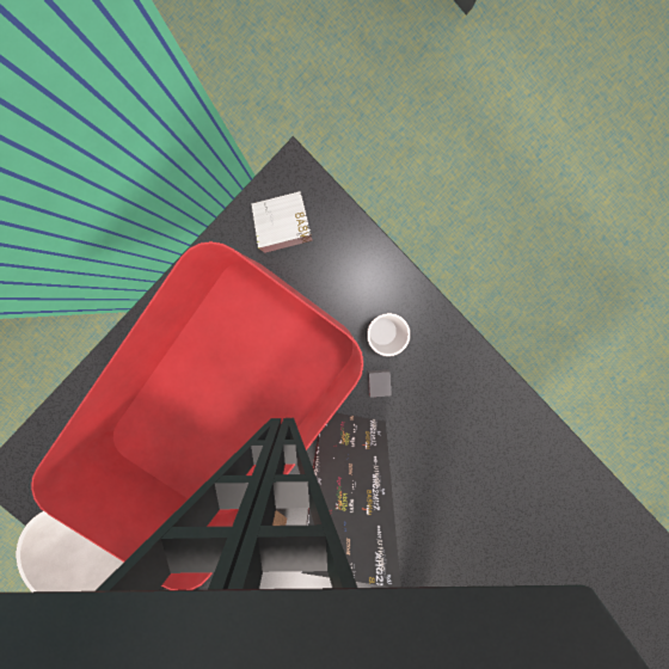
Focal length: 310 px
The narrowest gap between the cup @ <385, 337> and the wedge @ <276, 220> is 13.4 cm.
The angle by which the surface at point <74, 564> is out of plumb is 30 deg.
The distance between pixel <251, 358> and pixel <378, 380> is 18.3 cm.
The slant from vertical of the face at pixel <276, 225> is 60 deg.
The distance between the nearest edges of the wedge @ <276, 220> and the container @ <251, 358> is 1.7 cm.
